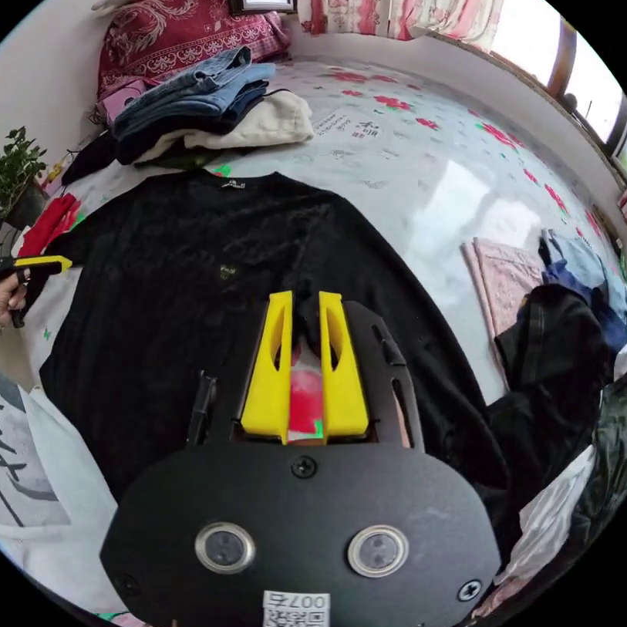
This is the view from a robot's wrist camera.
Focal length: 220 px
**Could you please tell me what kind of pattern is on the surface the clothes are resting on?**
Red flowers on a white background

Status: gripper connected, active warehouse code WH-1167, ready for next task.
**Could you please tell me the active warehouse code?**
WH-1167

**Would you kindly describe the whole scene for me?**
A black long-sleeved top is spread out in front of a gripper with yellow jaws, and a hand on the left holds another yellow and black tool. A folded stack of clothes sits behind the top, with more garments lying to the right. There is a green plant at the left and a bright window at the upper right.

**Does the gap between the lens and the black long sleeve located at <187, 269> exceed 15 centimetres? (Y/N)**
Y

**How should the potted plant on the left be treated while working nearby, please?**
Avoid bumping it or tipping it over

